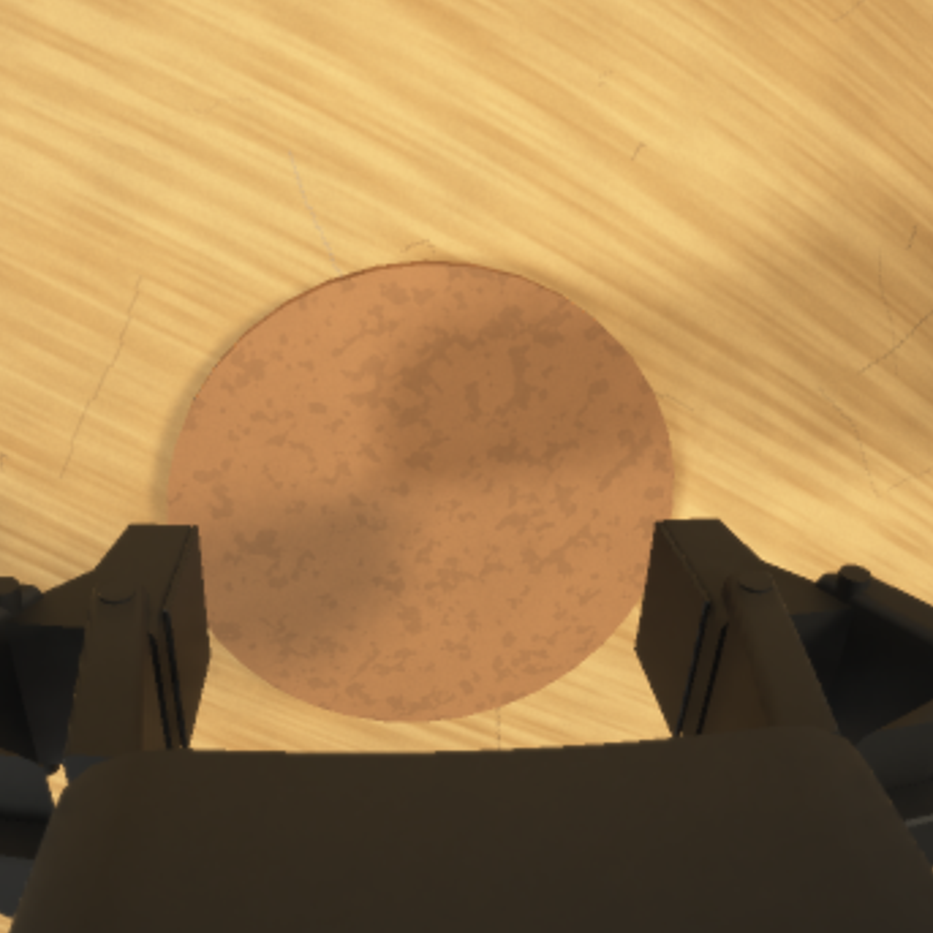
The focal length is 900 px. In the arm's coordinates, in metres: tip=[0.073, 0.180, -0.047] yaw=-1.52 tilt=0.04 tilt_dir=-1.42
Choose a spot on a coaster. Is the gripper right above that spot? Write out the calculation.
Coaster: pixel (422, 490)
Going straight down, the gripper lands at: (404, 472)
Offset right in the picture: about 0.004 m
Offset up in the picture: about -0.004 m
Picture right, in the arm's axes = (cos(yaw), sin(yaw)) = (cos(-1.52), sin(-1.52)) = (0.051, -0.999)
Picture up, in the arm's axes = (-sin(yaw), cos(yaw)) = (0.999, 0.051)
Move = offset right * picture right + offset up * picture up = 0.004 * (0.051, -0.999) + (-0.004) * (0.999, 0.051) = (-0.004, -0.004) m
Target = tip + move = (0.073, 0.180) + (-0.004, -0.004) = (0.069, 0.176) m
Length of the move = sqrt((-0.004)^2 + (-0.004)^2) = 0.006 m
Lined up (within 0.02 m)? 0.006 < 0.02, so yes
